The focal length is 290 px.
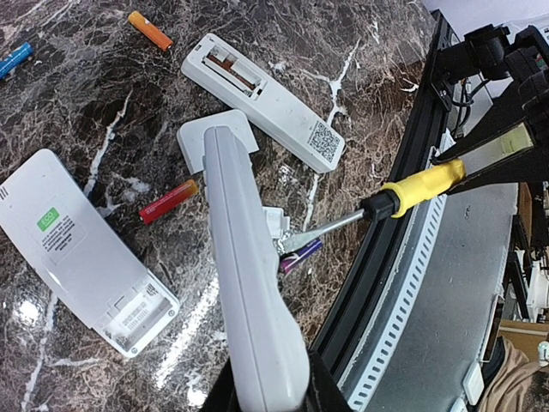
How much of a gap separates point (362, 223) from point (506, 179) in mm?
162

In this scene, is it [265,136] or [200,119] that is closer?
[200,119]

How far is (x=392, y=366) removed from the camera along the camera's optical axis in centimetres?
29.7

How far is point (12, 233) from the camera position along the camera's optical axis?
12.6 centimetres

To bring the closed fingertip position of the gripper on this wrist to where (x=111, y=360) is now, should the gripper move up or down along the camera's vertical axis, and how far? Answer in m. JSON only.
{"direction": "down", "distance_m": 0.050}

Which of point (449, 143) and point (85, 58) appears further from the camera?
point (449, 143)

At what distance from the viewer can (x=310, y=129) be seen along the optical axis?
0.231 m

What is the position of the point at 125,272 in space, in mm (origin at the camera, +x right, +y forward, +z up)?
(-86, 162, -40)

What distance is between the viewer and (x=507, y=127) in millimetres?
117

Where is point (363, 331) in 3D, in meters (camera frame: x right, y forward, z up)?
(0.100, 0.276, -0.129)

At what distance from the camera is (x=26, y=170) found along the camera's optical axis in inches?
5.21

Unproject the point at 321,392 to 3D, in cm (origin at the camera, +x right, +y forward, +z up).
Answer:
(1.4, 6.5, -4.8)

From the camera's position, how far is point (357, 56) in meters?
0.304

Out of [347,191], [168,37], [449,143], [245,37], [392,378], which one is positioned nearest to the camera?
[168,37]

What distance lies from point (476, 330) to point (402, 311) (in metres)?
0.298

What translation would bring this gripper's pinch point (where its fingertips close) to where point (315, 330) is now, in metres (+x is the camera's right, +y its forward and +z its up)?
(0.041, 0.154, -0.056)

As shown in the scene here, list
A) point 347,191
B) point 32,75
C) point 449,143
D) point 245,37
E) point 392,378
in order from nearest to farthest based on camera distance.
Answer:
point 32,75 → point 245,37 → point 347,191 → point 392,378 → point 449,143

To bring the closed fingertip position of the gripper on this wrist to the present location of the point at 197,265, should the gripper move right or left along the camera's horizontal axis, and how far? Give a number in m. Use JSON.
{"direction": "left", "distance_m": 0.051}

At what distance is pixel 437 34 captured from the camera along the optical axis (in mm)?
443

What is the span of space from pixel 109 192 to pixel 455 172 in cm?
22.0

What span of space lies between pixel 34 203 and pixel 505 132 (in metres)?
0.267

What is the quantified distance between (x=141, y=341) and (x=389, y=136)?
32.1 centimetres

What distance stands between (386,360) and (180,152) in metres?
0.308

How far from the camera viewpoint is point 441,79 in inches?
15.52

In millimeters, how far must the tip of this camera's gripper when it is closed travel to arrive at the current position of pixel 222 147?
76

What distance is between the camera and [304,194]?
25.0 centimetres
